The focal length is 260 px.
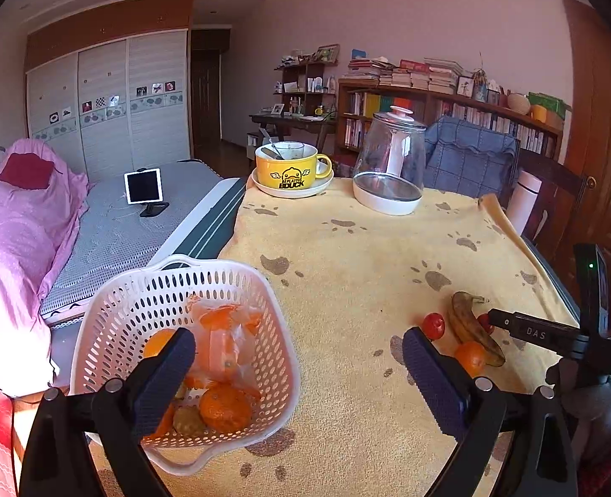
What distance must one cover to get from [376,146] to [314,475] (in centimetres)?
49.5

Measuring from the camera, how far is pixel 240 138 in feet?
13.292

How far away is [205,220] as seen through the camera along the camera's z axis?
456 mm

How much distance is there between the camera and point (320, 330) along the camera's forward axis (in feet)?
0.867

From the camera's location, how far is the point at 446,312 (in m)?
0.290

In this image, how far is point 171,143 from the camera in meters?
2.933

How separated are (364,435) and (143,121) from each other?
12.078 ft

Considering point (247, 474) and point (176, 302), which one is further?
point (176, 302)

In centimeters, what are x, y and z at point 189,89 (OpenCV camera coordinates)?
(-150.3, -211.5, 271.0)

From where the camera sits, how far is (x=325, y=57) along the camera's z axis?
1.953 m

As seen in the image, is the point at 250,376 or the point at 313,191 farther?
the point at 313,191

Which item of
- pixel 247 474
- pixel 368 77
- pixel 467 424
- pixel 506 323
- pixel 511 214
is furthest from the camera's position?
pixel 368 77

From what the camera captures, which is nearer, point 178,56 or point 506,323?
point 506,323

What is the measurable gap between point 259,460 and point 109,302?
0.185m

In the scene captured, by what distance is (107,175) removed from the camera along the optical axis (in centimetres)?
257.6

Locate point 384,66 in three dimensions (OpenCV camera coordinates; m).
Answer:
(0.541, -1.232, 1.377)

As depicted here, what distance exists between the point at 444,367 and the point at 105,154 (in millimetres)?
3755

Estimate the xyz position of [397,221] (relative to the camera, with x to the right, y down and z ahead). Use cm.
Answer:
(17.5, -5.2, 47.0)

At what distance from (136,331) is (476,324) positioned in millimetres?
363

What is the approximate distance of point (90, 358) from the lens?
5.24 inches

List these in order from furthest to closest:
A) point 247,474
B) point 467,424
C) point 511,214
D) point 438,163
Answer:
1. point 438,163
2. point 511,214
3. point 247,474
4. point 467,424

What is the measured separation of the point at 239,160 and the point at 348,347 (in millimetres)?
3651

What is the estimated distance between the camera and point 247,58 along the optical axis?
3285 millimetres
